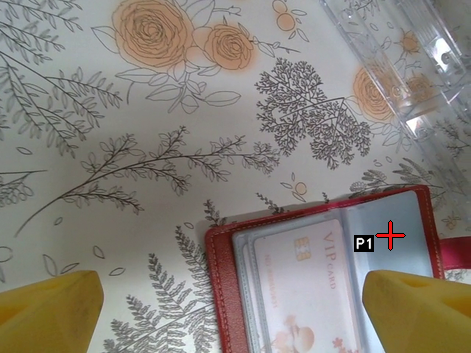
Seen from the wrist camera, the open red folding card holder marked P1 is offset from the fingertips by 94 millimeters right.
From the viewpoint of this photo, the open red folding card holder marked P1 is 180 millimeters away.
